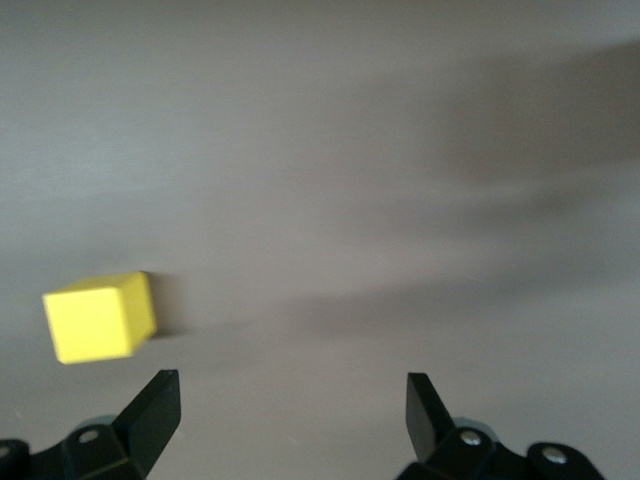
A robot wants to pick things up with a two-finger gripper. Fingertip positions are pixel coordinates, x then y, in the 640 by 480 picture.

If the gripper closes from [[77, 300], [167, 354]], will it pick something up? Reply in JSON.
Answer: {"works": false, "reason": "finger_hits_object"}

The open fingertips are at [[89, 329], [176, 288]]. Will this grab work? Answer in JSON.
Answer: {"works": false, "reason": "finger_hits_object"}

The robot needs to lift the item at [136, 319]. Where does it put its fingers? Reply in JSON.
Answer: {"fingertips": [[108, 261], [116, 358]]}

